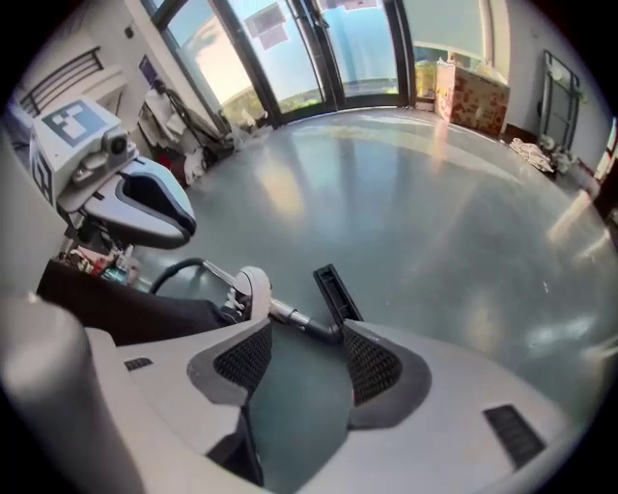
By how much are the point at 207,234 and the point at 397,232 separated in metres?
0.83

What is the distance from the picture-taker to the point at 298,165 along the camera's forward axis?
2.430ft

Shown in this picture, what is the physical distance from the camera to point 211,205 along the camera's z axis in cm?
85.8

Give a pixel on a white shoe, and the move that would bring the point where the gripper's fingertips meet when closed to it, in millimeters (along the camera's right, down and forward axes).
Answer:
(252,289), offset (-102, 26, 171)

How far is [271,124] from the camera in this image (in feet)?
5.13

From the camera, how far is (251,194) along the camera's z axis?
2.393 ft

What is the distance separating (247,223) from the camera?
0.60 m

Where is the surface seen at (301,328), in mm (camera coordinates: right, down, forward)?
(-12, 171, 299)

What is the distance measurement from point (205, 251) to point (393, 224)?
76.0 cm

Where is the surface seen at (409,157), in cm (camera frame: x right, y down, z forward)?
(46.9, -42.5, 52.4)

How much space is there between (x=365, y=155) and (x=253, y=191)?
23.87 inches

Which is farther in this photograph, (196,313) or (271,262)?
(271,262)

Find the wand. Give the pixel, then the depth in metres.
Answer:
[289, 316], 0.315 metres

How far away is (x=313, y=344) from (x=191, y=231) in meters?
0.31

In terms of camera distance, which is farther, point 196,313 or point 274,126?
point 274,126

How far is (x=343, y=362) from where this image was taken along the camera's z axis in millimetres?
257

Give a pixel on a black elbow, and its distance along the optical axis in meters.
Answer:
(324, 332), 0.274 meters

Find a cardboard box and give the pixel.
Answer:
[477,92]

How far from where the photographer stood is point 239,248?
0.53 metres

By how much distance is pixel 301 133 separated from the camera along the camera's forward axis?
3.637 feet

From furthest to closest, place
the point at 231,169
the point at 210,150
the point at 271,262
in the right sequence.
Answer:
1. the point at 210,150
2. the point at 231,169
3. the point at 271,262
